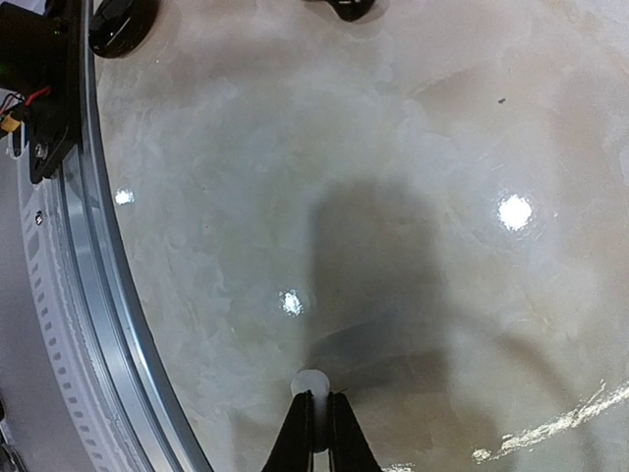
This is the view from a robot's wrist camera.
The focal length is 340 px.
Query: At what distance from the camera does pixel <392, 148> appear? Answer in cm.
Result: 9.8 cm
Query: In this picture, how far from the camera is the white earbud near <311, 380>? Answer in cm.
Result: 9.9 cm
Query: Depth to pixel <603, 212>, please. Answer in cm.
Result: 7.4 cm
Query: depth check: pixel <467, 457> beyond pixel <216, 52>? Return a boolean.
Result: false
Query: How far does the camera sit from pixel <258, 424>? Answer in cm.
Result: 11.7 cm
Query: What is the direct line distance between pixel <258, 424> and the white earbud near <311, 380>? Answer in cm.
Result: 4.0 cm
